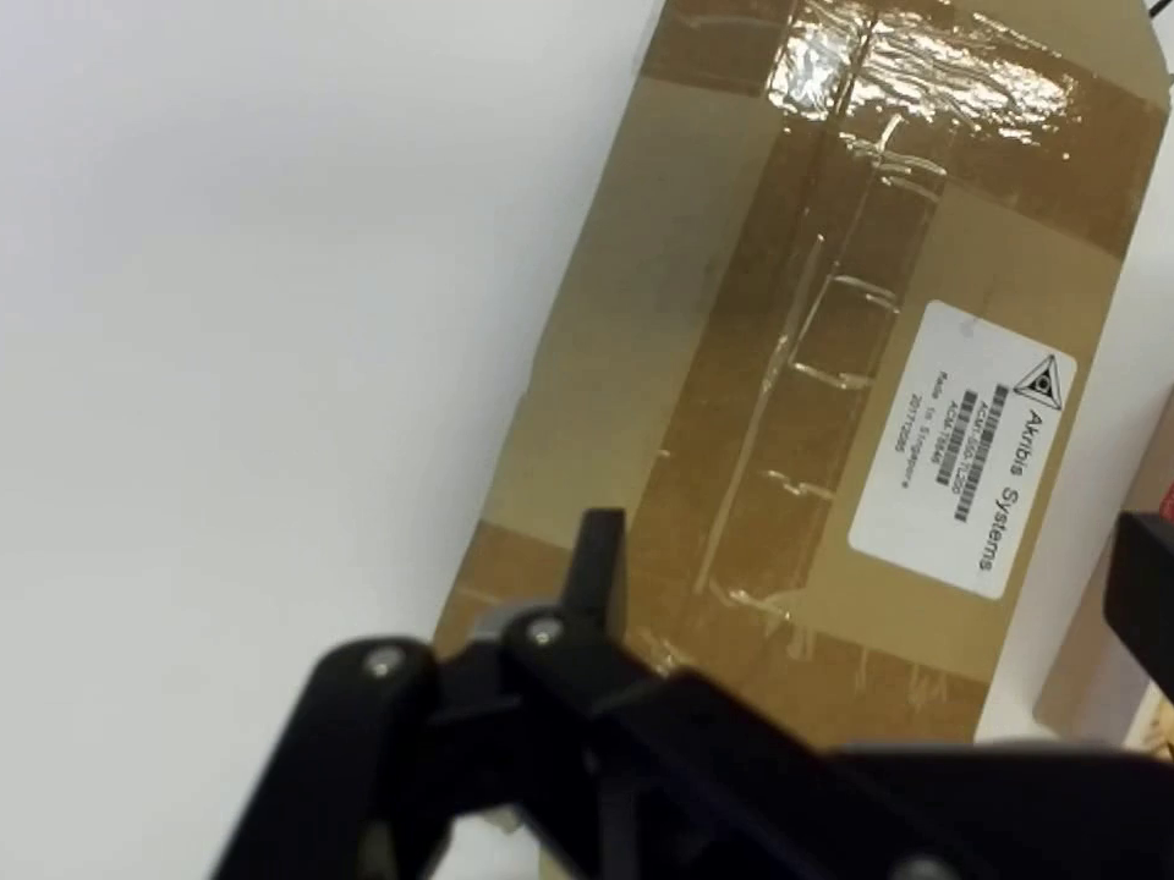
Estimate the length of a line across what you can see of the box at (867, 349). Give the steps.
Physical span ≈ 15.8 cm
Edge pixels: (573, 257), (1071, 414)
Span in the image = √((1071 - 573)² + (414 - 257)²) = 522 px
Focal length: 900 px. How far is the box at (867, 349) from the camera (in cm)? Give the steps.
Depth = focal length · physical span / span in the image = 900 · 15.8 / 522 = 27.2 cm
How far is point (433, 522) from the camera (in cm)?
31.3
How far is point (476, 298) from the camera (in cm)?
31.8
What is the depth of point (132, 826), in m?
0.306
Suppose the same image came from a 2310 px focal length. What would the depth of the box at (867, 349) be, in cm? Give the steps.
Depth = focal length · physical span / span in the image = 2310 · 15.8 / 522 = 69.9 cm
